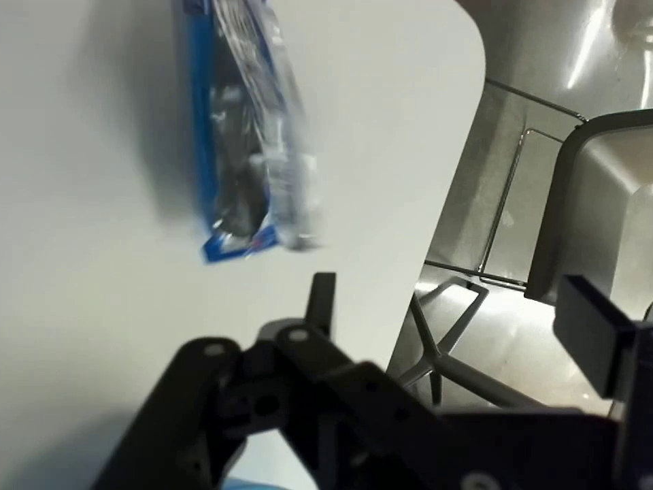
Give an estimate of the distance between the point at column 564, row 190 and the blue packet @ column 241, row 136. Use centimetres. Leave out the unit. 111.6
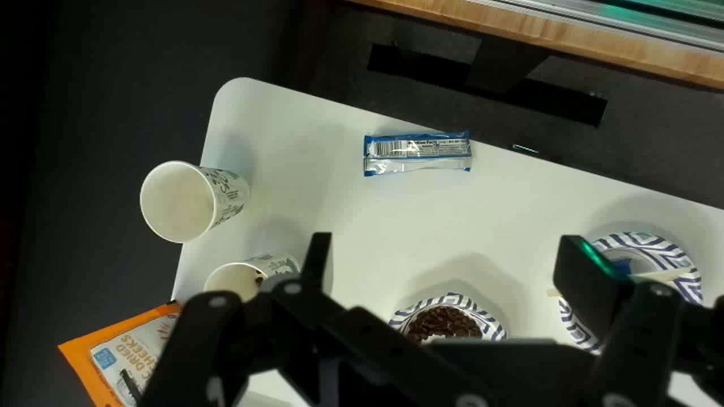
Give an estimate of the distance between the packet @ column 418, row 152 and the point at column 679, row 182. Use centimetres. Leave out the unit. 97.7
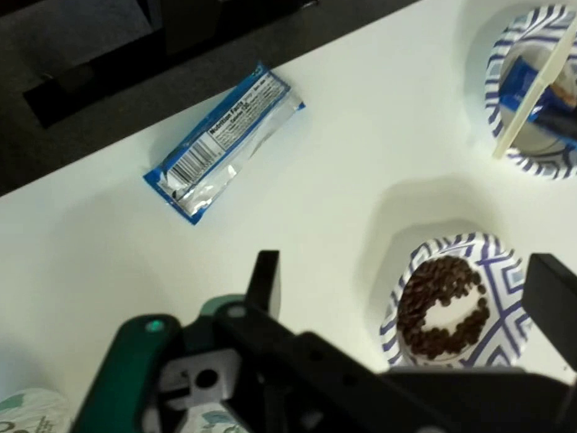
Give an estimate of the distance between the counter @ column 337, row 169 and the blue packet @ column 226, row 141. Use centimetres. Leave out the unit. 10.1
